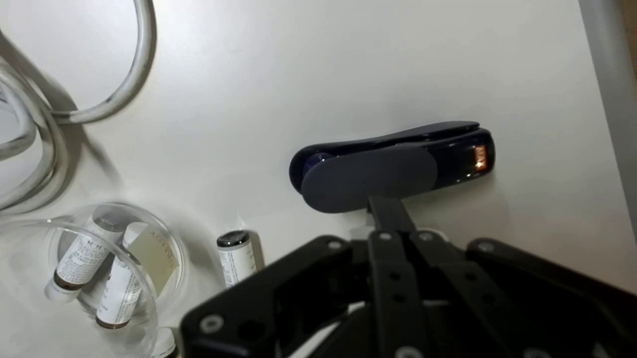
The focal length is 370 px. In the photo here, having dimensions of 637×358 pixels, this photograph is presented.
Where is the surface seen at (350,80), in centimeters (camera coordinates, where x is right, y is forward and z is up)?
(2.1, 25.5, 7.0)

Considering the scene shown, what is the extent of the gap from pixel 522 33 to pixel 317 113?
151 millimetres

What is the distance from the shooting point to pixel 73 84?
24.9cm

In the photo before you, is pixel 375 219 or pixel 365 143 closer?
pixel 375 219

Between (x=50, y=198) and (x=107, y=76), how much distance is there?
99 mm

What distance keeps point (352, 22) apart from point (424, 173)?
4.52 inches

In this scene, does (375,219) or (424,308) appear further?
(375,219)

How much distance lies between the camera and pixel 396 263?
104 mm

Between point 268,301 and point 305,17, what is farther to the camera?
point 305,17

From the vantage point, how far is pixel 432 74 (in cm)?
25.6

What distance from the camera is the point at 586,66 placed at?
0.849 feet

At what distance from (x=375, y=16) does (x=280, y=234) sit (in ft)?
0.56

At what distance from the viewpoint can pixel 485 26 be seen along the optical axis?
250 mm

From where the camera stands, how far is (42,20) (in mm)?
240

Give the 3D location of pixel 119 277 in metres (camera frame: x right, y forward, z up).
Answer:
(-0.142, 0.259, -0.069)

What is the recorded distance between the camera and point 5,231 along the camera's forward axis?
0.27 m

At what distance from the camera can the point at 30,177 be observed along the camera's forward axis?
24.8 centimetres

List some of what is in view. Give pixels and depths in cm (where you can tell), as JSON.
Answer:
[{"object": "stapler", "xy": [371, 176], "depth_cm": 21.4}, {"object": "clear round container", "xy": [174, 238]}]
